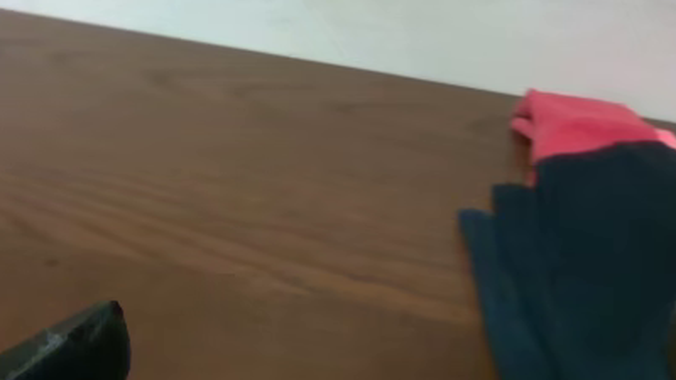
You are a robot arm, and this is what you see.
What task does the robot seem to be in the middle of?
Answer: It seems to be handling or sorting pieces of cloth on a table.
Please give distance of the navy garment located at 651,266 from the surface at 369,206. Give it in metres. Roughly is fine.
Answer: 0.19 meters
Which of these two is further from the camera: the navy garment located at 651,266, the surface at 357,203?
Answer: The surface at 357,203
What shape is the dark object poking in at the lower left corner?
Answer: It is a tapered, finger-like shape with a blunt, rounded tip.
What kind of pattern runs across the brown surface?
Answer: Wood grain
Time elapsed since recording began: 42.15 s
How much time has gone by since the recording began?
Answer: 42.15 seconds have gone by since the recording began.
